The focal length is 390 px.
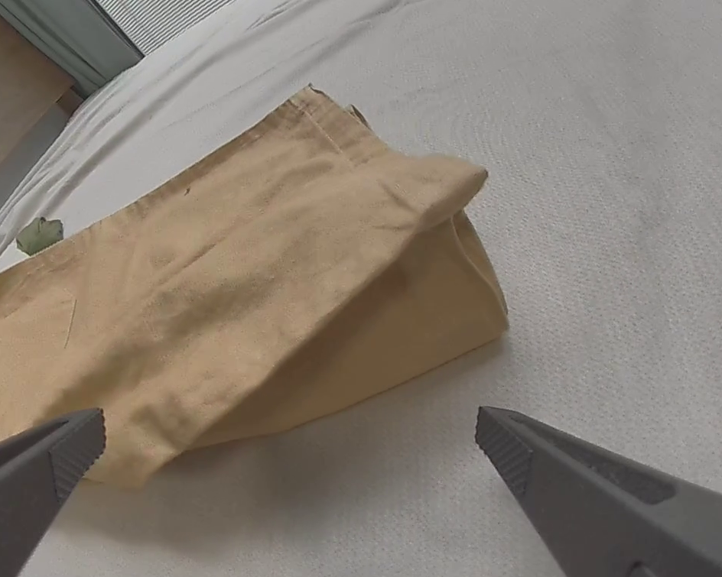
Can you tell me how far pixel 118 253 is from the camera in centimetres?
27.6

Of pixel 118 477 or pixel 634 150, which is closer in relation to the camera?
pixel 118 477

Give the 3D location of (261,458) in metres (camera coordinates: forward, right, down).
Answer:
(0.152, -0.037, 0.069)

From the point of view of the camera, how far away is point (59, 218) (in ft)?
1.504

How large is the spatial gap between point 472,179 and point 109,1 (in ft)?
4.673

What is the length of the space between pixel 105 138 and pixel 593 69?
0.717m

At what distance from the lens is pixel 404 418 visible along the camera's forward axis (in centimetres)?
13.6

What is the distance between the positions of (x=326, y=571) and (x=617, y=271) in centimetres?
13.6

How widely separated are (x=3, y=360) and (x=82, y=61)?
1232 mm

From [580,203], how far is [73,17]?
54.95 inches

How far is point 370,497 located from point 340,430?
1.04 inches

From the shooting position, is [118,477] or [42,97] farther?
[42,97]

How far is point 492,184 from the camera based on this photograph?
169 mm

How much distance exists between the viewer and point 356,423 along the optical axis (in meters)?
0.142

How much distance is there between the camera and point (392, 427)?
136 mm

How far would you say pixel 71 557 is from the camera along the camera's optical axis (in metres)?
0.161

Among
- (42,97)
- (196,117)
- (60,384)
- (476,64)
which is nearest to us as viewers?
(60,384)

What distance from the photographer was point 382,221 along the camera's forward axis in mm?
107

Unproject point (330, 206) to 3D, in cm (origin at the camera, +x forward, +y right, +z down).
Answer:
(11.9, -0.9, -2.5)

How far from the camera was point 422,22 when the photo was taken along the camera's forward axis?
273mm

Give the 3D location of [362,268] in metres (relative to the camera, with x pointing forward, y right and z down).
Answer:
(0.103, 0.001, -0.005)

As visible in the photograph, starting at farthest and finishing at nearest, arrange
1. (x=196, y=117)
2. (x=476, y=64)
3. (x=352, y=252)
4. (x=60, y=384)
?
(x=196, y=117) > (x=476, y=64) > (x=60, y=384) > (x=352, y=252)

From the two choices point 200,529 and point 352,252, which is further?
point 200,529
